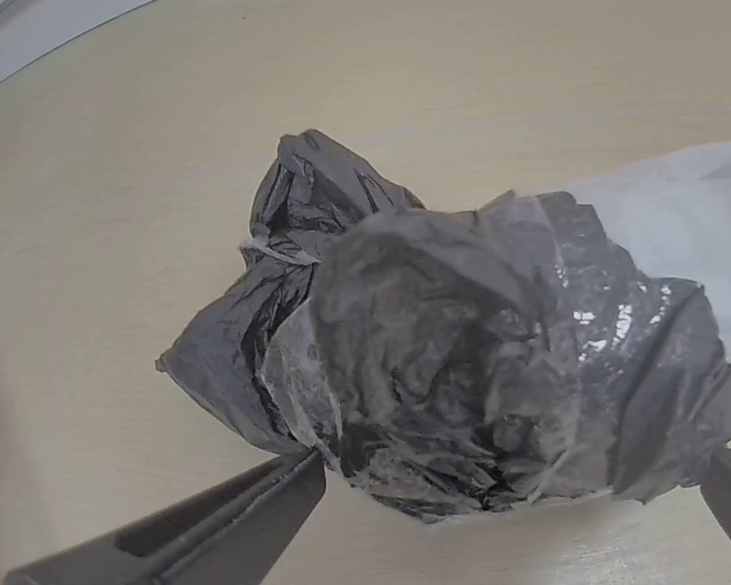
The camera sees point column 359, row 140 at a depth of 19.0cm.
The camera sees point column 402, row 38 at a depth of 21.5cm.
The camera sees point column 227, row 92 at a depth of 24.1cm.
The camera sees point column 328, row 552 at a depth of 12.8cm.
